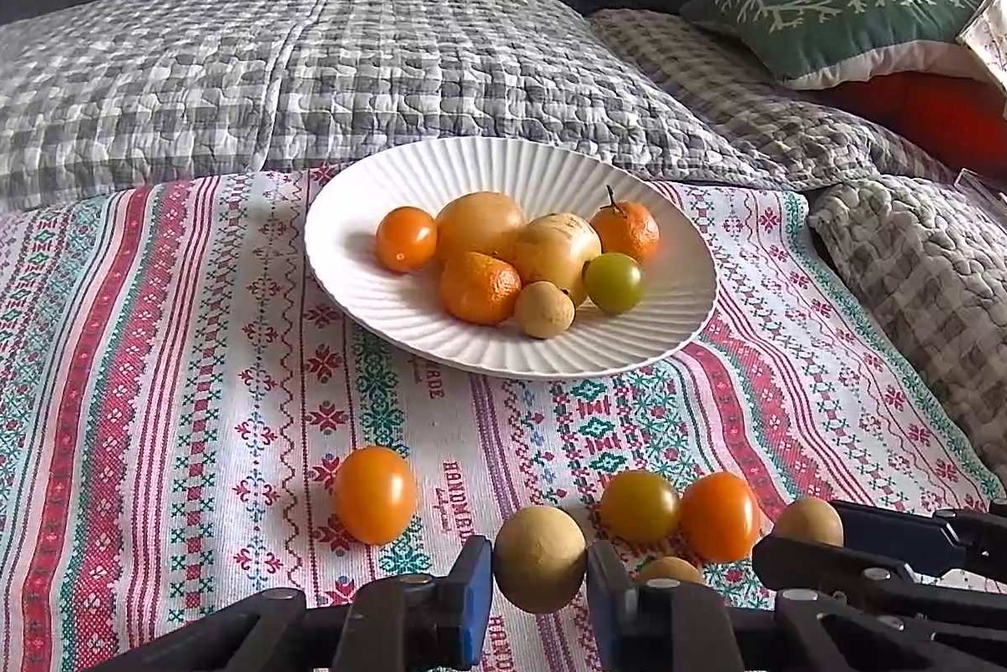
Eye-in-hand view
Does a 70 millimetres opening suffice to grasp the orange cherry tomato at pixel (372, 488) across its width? yep
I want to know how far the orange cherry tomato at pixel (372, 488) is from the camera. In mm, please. 215 millimetres
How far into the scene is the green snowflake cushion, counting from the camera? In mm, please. 472 millimetres
